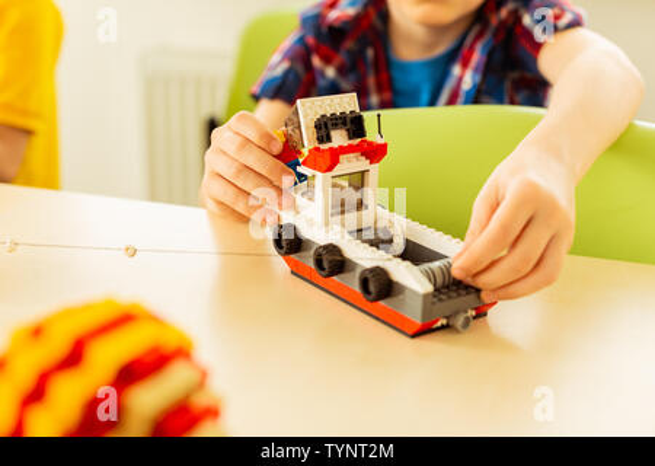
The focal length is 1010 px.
(1) In this picture, how far from the camera is the lego toy boat?
Solution: Around 77.3 cm
(2) If I'm looking through this camera, how far away is the spot at (619, 146)?
Solution: Around 90.8 cm
(3) Which sits closer to the camera, the spot at (465, 2) or the spot at (140, 277), in this frame?
Solution: The spot at (140, 277)
(4) please estimate depth for the spot at (507, 264)
Solution: Around 70.8 cm
(5) Work out how far the lego toy boat located at (363, 227) is from the spot at (465, 2).
Solution: Around 40.3 cm
